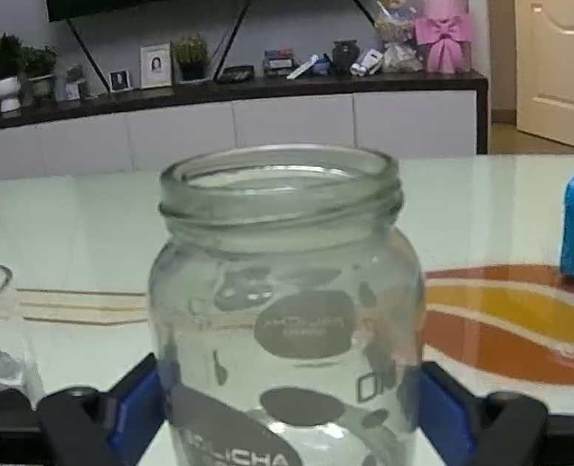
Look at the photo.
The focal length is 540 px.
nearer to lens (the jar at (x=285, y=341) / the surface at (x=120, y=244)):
The jar at (x=285, y=341).
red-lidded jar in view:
No.
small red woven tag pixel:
Can't see any small red woven tag.
